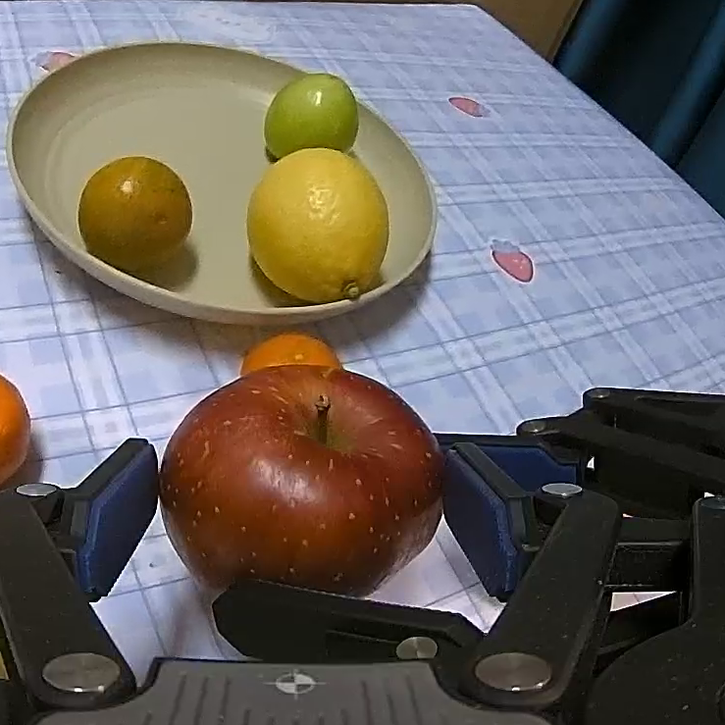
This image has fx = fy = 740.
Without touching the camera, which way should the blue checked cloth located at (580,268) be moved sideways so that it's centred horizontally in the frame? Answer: left
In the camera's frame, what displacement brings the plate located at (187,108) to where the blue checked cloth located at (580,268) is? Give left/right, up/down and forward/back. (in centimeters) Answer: right 21.2 centimetres, down 8.2 centimetres, forward 1.4 centimetres
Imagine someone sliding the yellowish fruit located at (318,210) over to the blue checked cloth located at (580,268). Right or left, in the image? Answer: right
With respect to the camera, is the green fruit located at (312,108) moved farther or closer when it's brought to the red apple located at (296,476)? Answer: closer
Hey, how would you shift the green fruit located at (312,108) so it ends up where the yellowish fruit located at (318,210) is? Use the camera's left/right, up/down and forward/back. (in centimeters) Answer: right 0.0 centimetres, down 5.5 centimetres, back 6.9 centimetres
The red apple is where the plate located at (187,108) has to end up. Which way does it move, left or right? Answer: right
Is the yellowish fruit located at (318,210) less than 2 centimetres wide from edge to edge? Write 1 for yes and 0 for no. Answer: 0
